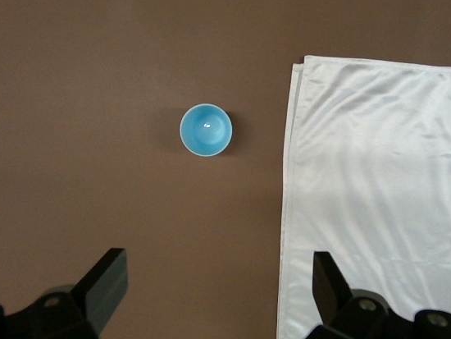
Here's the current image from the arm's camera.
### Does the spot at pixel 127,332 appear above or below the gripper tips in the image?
Below

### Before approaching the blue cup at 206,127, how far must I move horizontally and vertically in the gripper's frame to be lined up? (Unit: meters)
Left: 0.048 m, up: 0.059 m

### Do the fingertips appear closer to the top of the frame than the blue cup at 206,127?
No

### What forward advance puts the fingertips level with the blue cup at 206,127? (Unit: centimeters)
38.1 cm

